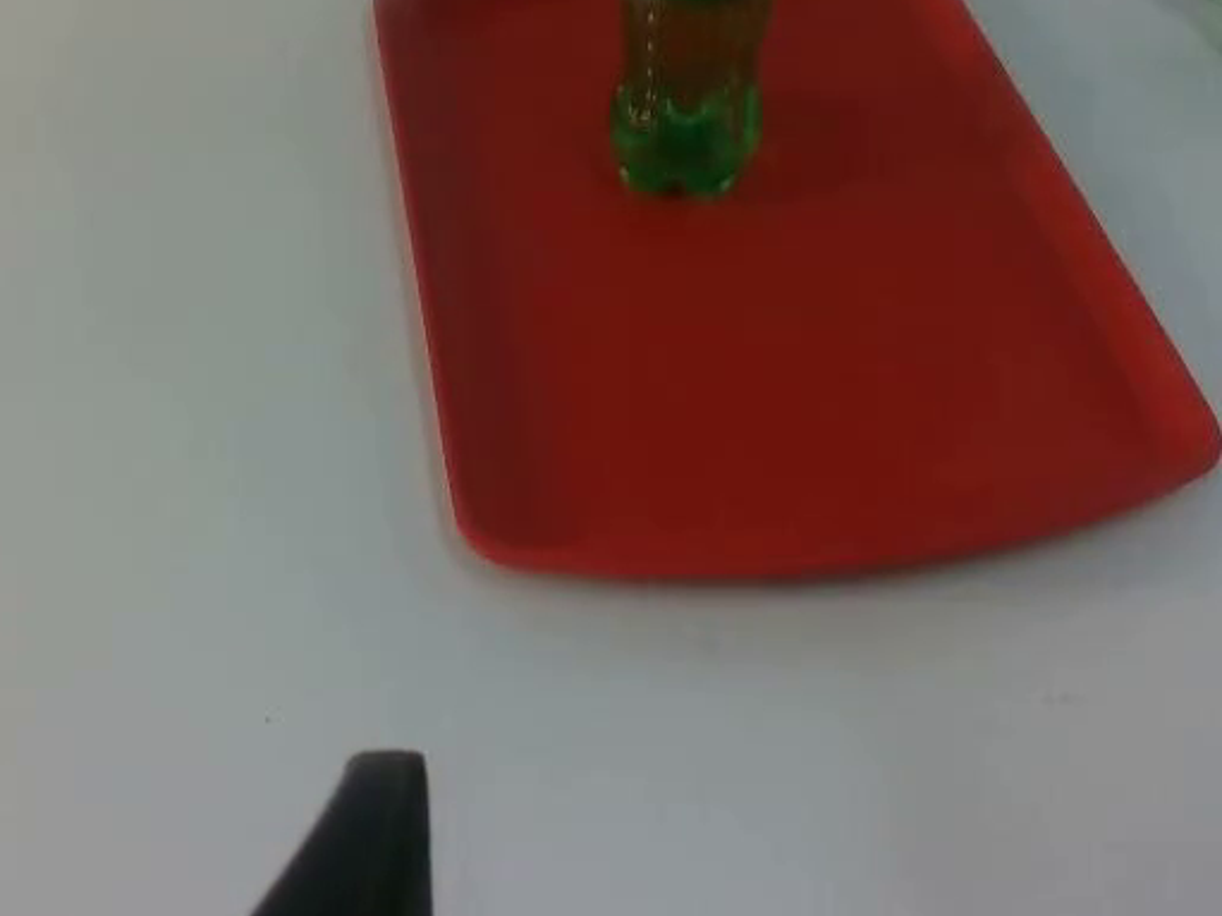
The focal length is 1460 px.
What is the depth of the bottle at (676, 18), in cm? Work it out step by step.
Physical span ≈ 5.1 cm
Opposite edges: (626, 17), (767, 22)
Span in the image = √((767 − 626)² + (22 − 17)²) = 141 px
Distance from the camera = focal length × physical span ÷ span in the image = 1460 × 5.1 ÷ 141 = 52.8 cm
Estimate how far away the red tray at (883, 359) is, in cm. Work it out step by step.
Physical span ≈ 25.6 cm
Opposite edges: (420, 283), (1069, 180)
Span in the image = √((1069 − 420)² + (283 − 180)²) = 657 px
Distance from the camera = focal length × physical span ÷ span in the image = 1460 × 25.6 ÷ 657 = 56.9 cm
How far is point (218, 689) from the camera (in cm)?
45.1
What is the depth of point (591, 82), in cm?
63.9
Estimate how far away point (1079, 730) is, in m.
0.434
